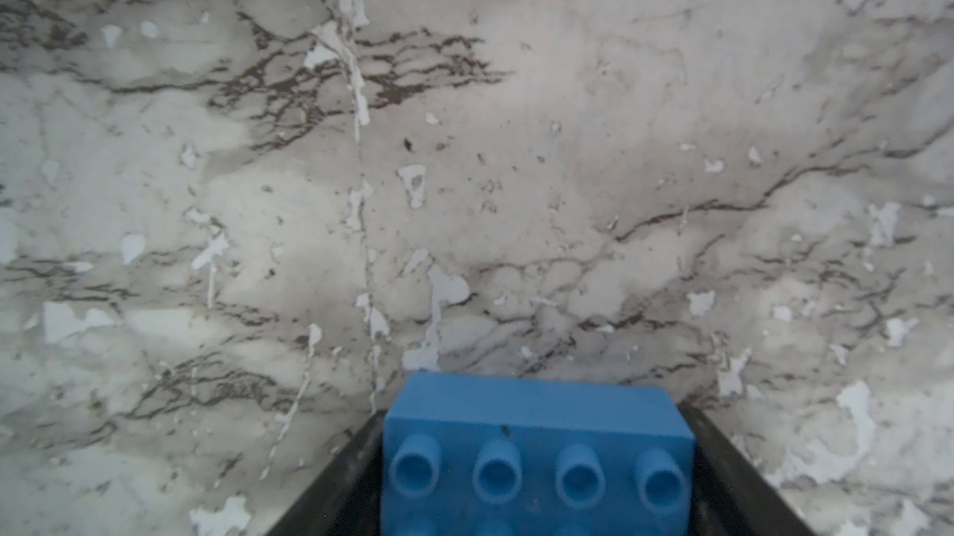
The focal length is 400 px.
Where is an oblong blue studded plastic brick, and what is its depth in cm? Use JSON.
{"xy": [496, 476], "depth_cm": 8.0}
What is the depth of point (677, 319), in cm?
9.9
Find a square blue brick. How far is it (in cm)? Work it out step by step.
Location: (536, 474)
Edge pixels: (384, 469), (691, 480)
Apparent size = √((691 − 384)² + (480 − 469)²) = 307 px
Real size ≈ 6.1 cm
Distance = focal length × real size ÷ apparent size = 400 × 6.1 ÷ 307 = 7.9 cm
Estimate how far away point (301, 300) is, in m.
0.098
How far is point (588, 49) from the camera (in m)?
0.095
